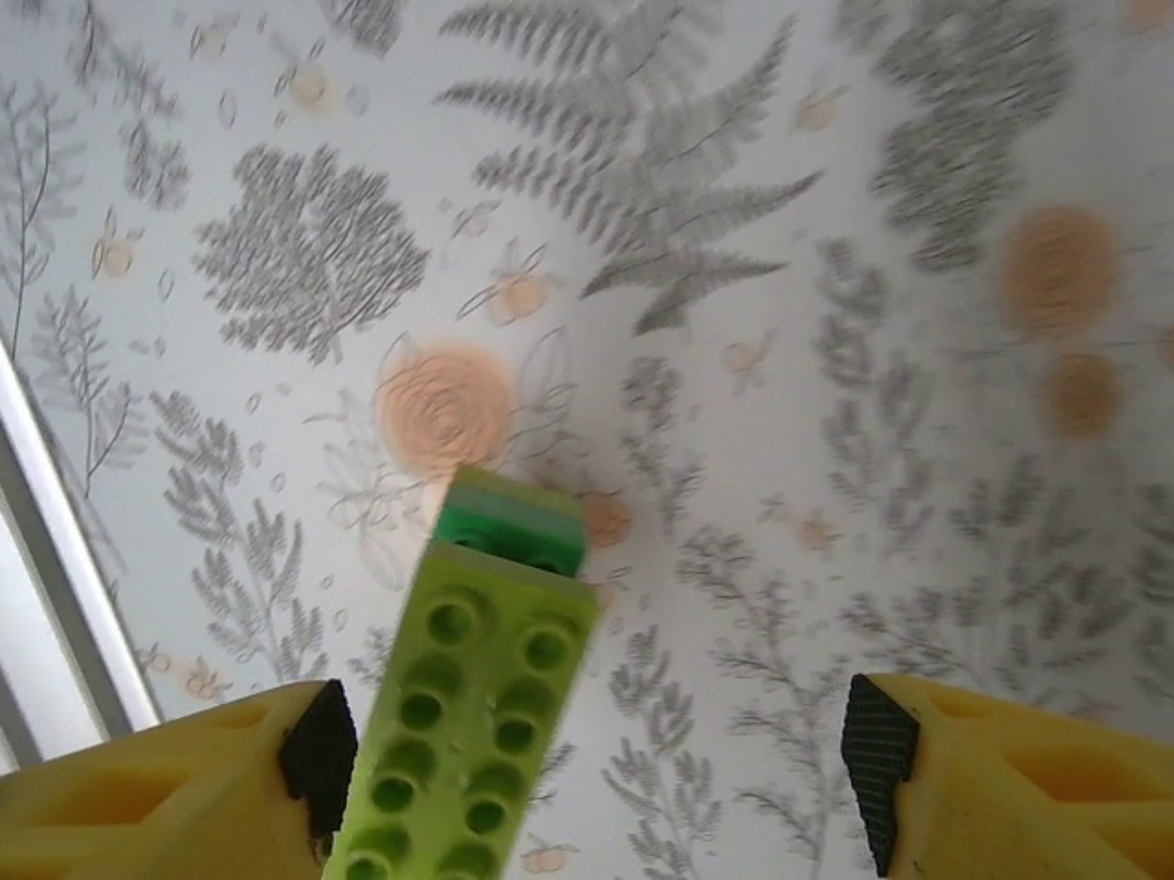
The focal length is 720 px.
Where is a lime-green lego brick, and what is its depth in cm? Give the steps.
Position in the image: (496, 631)
Endpoints: (375, 705), (542, 760)
Span in pixels = √((542 - 375)² + (760 - 705)²) = 176 px
Physical span ≈ 3.0 cm
Distance from the camera = focal length × physical span / span in pixels = 720 × 3.0 / 176 = 12.3 cm
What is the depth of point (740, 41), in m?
0.202
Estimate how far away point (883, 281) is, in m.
0.219
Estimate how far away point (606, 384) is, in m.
0.218
